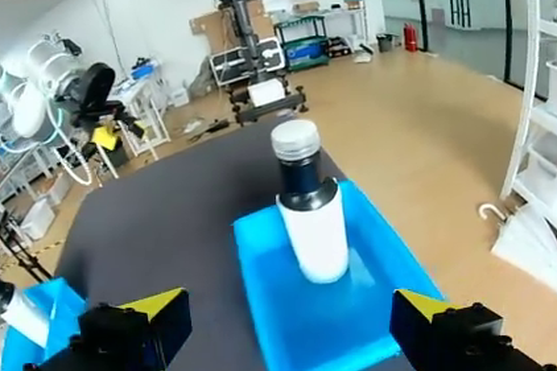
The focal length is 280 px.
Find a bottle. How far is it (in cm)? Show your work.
Location: (310, 198)
Opposite edges: (280, 212), (340, 191)
Size in the image = sqrt((340 - 280)^2 + (212 - 191)^2) = 64 px
Actual size: about 6.1 cm
Distance from the camera = focal length * actual size / size in the image = 280 * 6.1 / 64 = 26.7 cm
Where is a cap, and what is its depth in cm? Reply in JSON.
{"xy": [296, 139], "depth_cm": 22.3}
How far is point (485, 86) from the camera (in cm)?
241.7
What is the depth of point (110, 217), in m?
0.551
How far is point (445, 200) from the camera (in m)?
1.426
